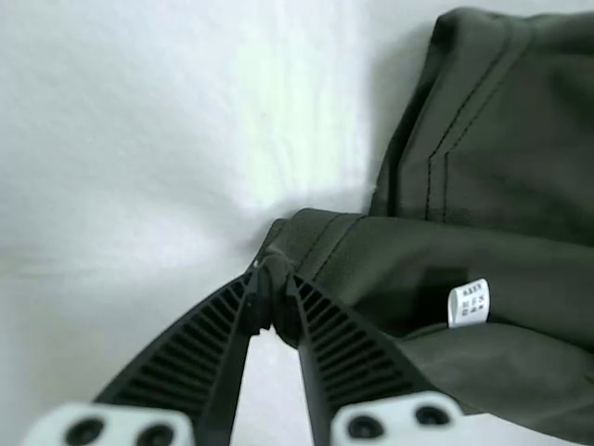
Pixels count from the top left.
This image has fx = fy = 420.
How far from the camera would you say the small white sewn-in label is in centimetres? Roughly is fine. Reply in plain English.
Depth: 15 cm.
